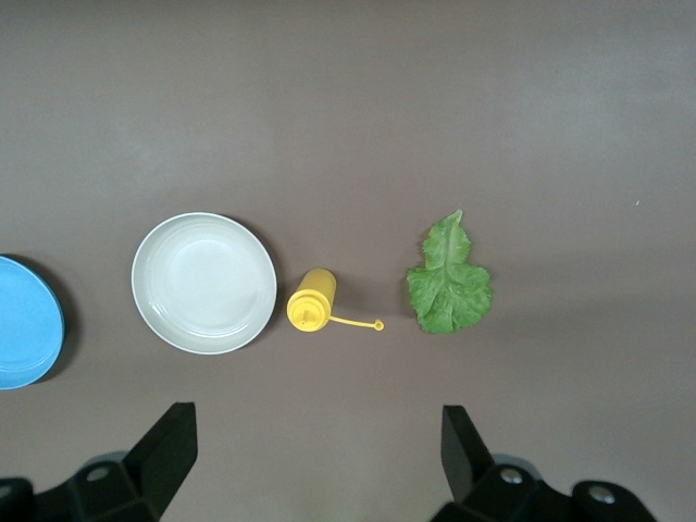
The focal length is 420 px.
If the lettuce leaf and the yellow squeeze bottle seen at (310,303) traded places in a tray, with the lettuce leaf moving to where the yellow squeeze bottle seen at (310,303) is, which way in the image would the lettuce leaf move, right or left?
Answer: left
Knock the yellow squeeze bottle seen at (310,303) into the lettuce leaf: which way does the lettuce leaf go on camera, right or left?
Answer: right
